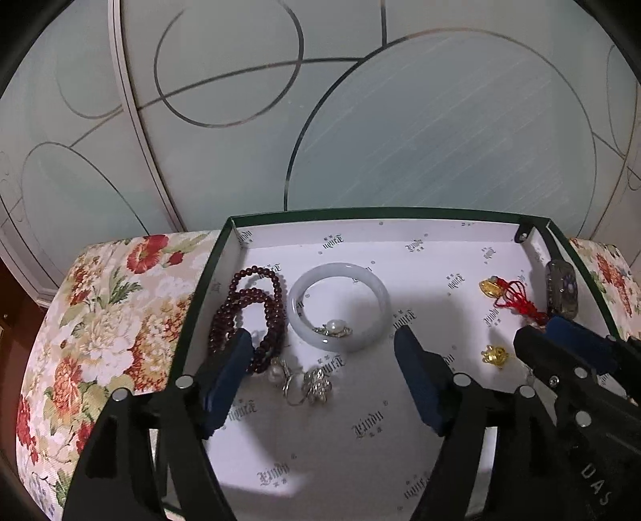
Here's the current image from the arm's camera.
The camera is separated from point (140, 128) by 18 cm.
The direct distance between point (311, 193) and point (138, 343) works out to 22 cm.
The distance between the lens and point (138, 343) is 15 cm.
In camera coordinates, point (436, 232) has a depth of 20 cm.
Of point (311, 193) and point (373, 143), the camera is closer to point (373, 143).
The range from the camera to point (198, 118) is 18 cm.
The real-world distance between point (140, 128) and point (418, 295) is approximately 32 cm.
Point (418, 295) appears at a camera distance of 17 cm.
